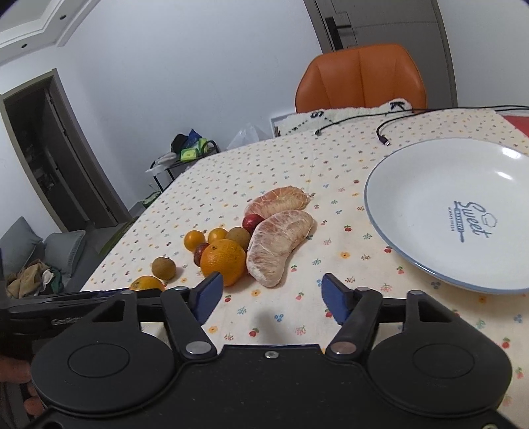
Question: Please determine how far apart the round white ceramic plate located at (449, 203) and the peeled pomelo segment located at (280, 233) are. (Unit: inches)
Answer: About 6.6 inches, straight-line.

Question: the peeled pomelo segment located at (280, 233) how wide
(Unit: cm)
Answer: It measures about 3.9 centimeters.

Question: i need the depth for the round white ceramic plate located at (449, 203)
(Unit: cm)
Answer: Around 19.2 centimeters.

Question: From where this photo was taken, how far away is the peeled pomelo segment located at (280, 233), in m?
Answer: About 0.230 meters from the camera.

